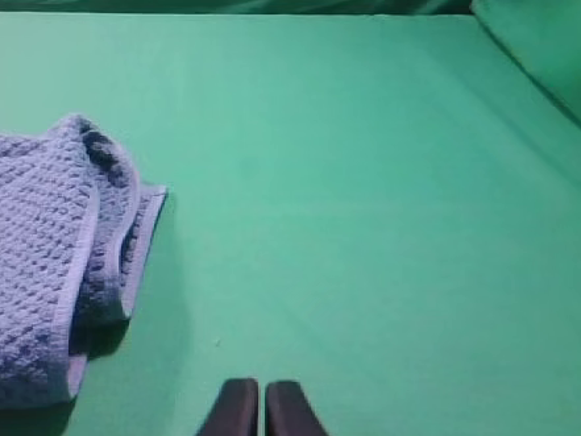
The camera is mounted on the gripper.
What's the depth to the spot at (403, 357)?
29.4 centimeters
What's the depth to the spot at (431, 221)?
37.9 centimeters
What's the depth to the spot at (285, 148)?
44.6 centimeters
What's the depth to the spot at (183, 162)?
42.8 centimeters
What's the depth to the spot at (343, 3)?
69.4 centimeters
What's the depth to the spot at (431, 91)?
52.0 centimeters
